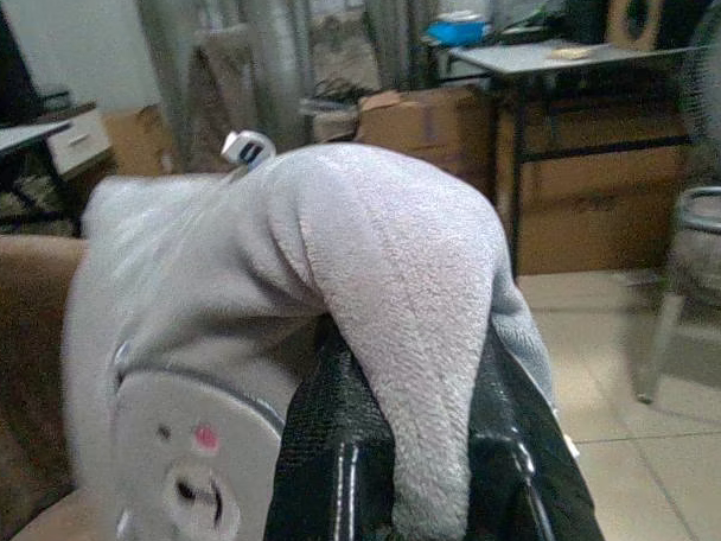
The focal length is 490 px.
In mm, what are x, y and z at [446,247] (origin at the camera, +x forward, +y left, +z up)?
(69, -12, 3)

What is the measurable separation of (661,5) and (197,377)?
51.75 inches

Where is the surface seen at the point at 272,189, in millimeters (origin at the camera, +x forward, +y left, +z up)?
(91, 17, 15)

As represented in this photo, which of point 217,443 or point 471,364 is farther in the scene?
point 217,443

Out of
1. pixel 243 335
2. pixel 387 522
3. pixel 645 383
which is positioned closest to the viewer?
pixel 387 522

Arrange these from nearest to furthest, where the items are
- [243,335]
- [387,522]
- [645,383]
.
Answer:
[387,522]
[243,335]
[645,383]

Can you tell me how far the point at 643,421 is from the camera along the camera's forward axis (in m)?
1.049

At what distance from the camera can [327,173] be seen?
8.2 centimetres

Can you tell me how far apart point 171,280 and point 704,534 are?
1.092 m

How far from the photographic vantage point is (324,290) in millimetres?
71

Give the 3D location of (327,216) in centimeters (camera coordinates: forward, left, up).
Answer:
(7.5, 0.5, 0.8)

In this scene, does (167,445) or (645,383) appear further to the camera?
(645,383)

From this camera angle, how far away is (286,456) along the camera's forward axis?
6.3 cm

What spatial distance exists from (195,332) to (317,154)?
49 millimetres

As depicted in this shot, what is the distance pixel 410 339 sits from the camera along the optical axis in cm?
6.3

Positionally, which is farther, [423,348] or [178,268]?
[178,268]

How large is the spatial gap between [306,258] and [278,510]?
3.6 centimetres

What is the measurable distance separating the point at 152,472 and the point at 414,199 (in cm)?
9.8

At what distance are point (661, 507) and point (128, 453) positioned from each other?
3.510 feet

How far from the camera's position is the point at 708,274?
0.886 meters

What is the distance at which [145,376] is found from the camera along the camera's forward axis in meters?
0.117

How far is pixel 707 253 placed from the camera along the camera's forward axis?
89.1 centimetres

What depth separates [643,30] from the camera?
3.683 ft
